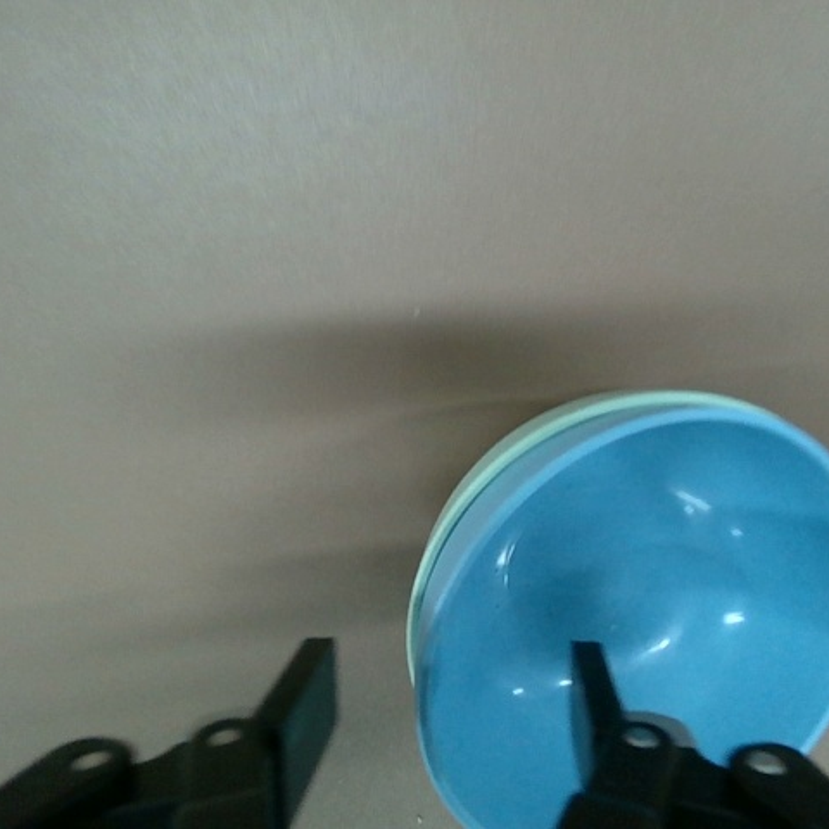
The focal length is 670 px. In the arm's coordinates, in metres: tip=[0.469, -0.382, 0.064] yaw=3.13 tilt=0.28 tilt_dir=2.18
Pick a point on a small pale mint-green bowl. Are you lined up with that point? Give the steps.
Small pale mint-green bowl: pixel (455, 527)
Spot straight below the gripper: (442, 618)
Error right in the picture: about 0.004 m
Error up in the picture: about 0.031 m
Picture right, in the arm's axes = (cos(yaw), sin(yaw)) = (cos(3.13), sin(3.13)) = (-1.000, 0.012)
Picture up, in the arm's axes = (-sin(yaw), cos(yaw)) = (-0.012, -1.000)
Move = error right * picture right + error up * picture up = 0.004 * (-1.000, 0.012) + 0.031 * (-0.012, -1.000) = (-0.004, -0.031) m
Target = tip + move = (0.469, -0.382) + (-0.004, -0.031) = (0.465, -0.413) m
Length of the move = sqrt((-0.004)^2 + (-0.031)^2) = 0.031 m
Lined up (within 0.02 m)? 0.031 >= 0.02, so no
